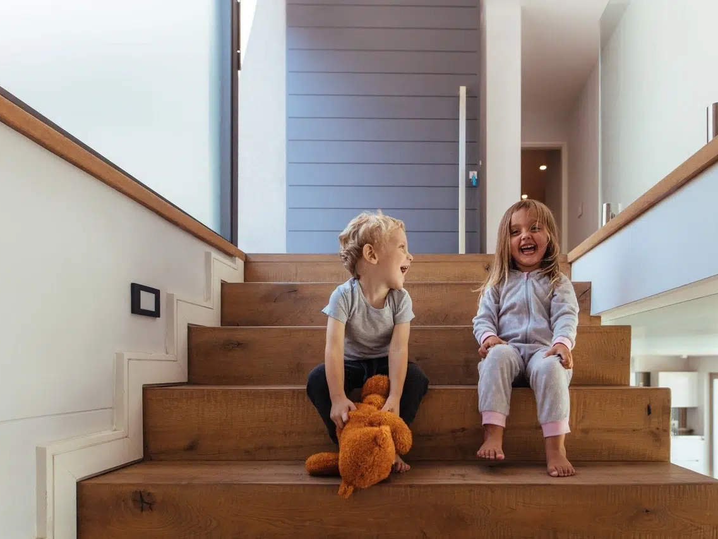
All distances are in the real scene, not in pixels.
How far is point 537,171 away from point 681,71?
5013 millimetres

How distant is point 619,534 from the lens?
114 cm

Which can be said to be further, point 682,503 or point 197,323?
point 197,323

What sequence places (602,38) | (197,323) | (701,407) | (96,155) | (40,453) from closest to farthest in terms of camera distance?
(40,453), (96,155), (197,323), (602,38), (701,407)

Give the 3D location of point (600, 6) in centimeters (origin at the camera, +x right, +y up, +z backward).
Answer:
(157, 171, -383)

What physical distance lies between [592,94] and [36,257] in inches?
186

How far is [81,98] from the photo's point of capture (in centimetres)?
136

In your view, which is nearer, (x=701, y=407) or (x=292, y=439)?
(x=292, y=439)

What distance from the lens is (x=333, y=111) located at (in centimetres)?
383

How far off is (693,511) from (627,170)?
65.5 inches

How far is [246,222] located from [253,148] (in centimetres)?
49

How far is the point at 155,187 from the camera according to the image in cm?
173

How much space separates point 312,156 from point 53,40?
8.49 feet

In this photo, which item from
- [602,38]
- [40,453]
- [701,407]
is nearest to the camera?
[40,453]

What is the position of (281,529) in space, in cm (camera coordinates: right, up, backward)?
(-15, -51, -115)

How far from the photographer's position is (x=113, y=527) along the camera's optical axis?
1.16 metres

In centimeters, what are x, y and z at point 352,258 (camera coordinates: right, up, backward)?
(-2, 3, -154)

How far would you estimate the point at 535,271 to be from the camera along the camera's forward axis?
5.54ft

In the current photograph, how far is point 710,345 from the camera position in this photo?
3868mm

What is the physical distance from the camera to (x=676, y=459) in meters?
6.97

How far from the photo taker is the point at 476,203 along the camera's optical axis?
3.76 metres

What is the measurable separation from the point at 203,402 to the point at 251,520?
1.18ft

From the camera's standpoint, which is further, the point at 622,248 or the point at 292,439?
the point at 622,248
